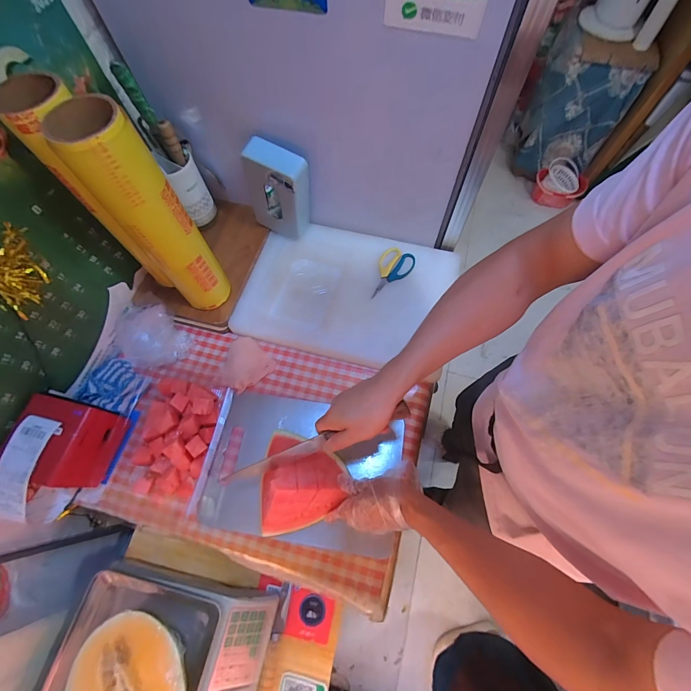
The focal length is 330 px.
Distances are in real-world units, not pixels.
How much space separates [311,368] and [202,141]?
54.2 centimetres

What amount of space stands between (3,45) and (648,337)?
0.809 metres

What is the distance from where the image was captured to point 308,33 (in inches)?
19.26

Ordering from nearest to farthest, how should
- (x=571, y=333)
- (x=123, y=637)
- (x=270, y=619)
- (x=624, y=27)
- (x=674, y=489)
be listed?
(x=674, y=489)
(x=571, y=333)
(x=123, y=637)
(x=270, y=619)
(x=624, y=27)

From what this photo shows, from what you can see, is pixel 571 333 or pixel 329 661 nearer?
pixel 571 333

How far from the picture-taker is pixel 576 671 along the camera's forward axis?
26.6 centimetres

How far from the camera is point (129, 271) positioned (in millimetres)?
698

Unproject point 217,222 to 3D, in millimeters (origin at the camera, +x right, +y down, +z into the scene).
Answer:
(-298, -287, 777)

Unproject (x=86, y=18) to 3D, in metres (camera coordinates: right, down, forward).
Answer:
(-0.419, -0.529, 0.539)

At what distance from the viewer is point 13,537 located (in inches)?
23.32

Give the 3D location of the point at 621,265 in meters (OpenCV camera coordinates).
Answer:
(0.224, -0.065, 0.271)

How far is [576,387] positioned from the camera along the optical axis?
325mm

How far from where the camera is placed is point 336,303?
27.66 inches

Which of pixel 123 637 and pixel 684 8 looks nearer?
pixel 123 637

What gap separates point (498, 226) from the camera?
82.72 inches

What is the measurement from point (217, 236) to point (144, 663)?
77.2cm

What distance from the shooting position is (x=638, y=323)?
0.246 m

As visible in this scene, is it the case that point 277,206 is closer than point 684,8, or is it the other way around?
point 277,206

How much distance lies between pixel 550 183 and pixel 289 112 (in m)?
1.935

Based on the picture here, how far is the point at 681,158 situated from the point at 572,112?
76.12 inches

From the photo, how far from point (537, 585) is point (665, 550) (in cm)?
15.2

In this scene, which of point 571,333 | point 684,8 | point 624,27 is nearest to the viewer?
point 571,333

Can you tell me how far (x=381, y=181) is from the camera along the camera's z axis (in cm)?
67.1
